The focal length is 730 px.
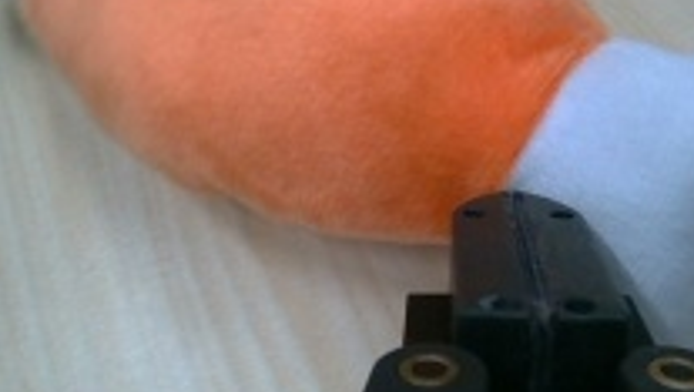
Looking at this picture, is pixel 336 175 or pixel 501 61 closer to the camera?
pixel 501 61

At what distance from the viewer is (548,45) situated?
0.311 feet

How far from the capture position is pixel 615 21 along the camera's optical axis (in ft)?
0.510

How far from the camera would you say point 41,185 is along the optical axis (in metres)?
0.170

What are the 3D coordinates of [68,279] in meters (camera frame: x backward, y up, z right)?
(-0.156, -0.017, -0.056)

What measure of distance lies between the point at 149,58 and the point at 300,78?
0.090 ft

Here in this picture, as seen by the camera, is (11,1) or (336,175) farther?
(11,1)

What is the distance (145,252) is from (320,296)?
3.9cm

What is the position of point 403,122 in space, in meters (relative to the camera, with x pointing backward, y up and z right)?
(-0.117, 0.012, 0.009)

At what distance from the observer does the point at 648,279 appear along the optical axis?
89 millimetres

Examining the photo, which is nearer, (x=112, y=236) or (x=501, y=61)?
(x=501, y=61)

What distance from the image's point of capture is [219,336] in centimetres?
14.1

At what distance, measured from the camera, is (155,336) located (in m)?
0.144

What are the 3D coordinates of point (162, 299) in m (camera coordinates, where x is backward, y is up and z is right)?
(-0.148, -0.020, -0.035)

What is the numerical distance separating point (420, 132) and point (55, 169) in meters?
0.096

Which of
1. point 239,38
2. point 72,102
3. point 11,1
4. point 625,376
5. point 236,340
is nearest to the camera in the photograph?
point 625,376

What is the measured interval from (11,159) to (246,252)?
6.6cm

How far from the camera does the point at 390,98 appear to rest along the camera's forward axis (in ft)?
0.379

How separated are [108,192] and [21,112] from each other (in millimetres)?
37

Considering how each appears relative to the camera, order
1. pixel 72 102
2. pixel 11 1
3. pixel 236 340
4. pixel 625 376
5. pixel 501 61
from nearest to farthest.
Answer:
pixel 625 376 → pixel 501 61 → pixel 236 340 → pixel 72 102 → pixel 11 1

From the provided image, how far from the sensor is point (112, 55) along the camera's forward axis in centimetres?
13.2

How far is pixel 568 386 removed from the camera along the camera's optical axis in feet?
0.235

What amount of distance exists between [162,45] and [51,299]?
6.1 cm
